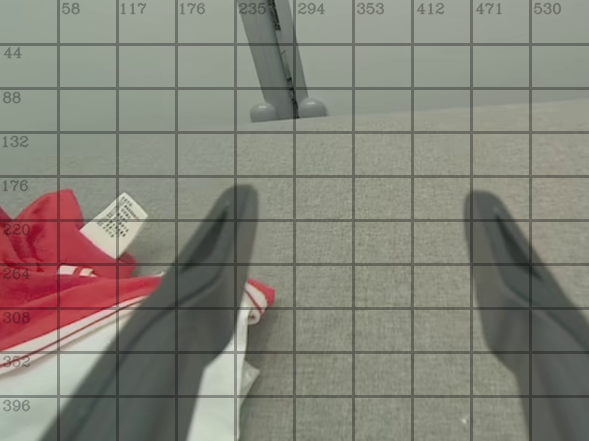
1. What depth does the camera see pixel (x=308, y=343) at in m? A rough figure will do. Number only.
0.25
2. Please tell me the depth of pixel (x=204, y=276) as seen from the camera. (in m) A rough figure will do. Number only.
0.09
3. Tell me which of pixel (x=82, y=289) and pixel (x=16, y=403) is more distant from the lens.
pixel (x=82, y=289)
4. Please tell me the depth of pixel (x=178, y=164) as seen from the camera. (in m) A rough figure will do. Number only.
0.41
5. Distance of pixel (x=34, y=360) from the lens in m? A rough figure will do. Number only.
0.23
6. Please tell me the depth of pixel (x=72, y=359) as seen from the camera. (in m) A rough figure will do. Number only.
0.22
